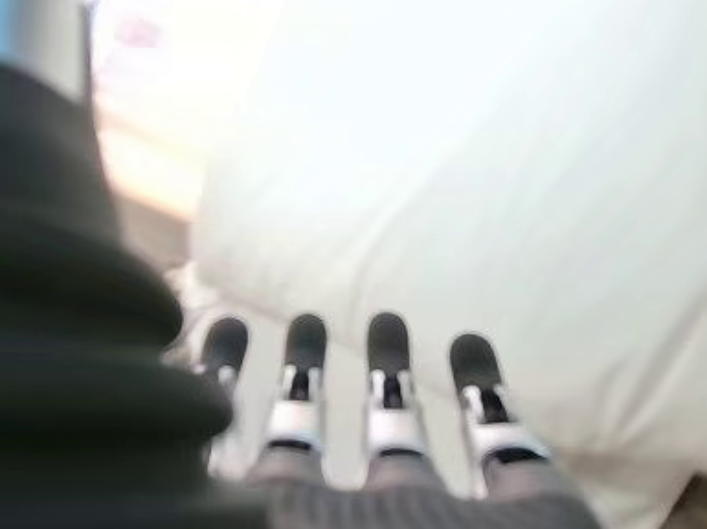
What's the length of the vector from point x=583, y=92 to point x=647, y=362, in inches?
=> 8 in
What's the length of the vector from point x=674, y=11 to point x=650, y=329, in inches?
=> 8 in
What's the length of the vector from point x=687, y=45 to point x=564, y=430, in inches?
=> 10 in
Tell me if point x=583, y=92 is beyond 10 in from the camera. (Y/N)
=> Y
What distance separates point x=650, y=329 from the camera, in inches?
=> 14 in
Looking at this photo, what's the depth of point x=564, y=430, in inches?
=> 15 in
How far away does point x=687, y=45 sit from the point where this was shot, in inches?
=> 15 in
Distance of point x=669, y=57 from the lens, in inches?
=> 15 in
